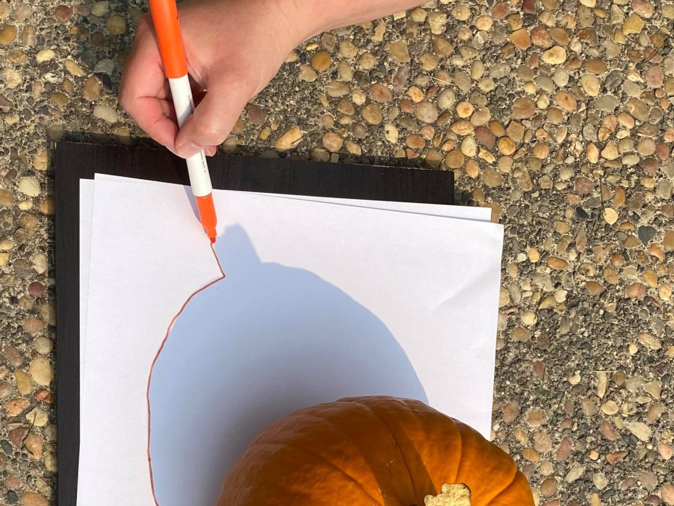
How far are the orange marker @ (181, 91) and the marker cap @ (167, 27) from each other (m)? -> As the crow flies, the orange marker @ (181, 91) to the marker cap @ (167, 27) is 0.061 metres.
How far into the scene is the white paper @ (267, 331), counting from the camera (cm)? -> The distance between the lens and the white paper @ (267, 331) is 70.6 centimetres.
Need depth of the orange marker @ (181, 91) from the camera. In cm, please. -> From the viewpoint of this photo, the orange marker @ (181, 91) is 60.1 centimetres away.
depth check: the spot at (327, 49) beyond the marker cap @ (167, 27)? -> Yes.
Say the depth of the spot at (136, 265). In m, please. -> Seen from the camera, the spot at (136, 265) lies at a depth of 0.695 metres.
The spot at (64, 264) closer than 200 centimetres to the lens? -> Yes.
